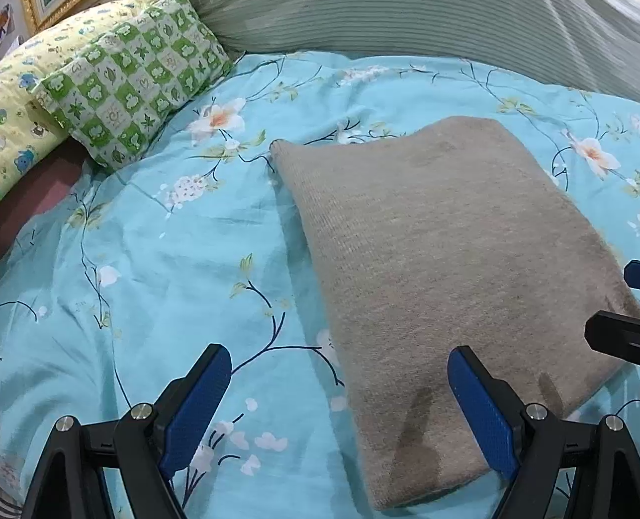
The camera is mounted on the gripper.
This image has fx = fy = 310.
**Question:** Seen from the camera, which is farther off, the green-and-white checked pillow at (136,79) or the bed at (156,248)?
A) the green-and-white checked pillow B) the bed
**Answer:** A) the green-and-white checked pillow

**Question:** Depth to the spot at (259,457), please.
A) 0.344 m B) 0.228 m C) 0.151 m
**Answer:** C) 0.151 m

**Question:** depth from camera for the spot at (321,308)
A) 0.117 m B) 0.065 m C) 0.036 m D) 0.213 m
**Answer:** D) 0.213 m

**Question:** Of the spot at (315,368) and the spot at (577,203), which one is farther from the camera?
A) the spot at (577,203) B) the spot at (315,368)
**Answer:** A) the spot at (577,203)

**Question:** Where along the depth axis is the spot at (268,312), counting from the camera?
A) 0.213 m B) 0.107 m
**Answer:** A) 0.213 m

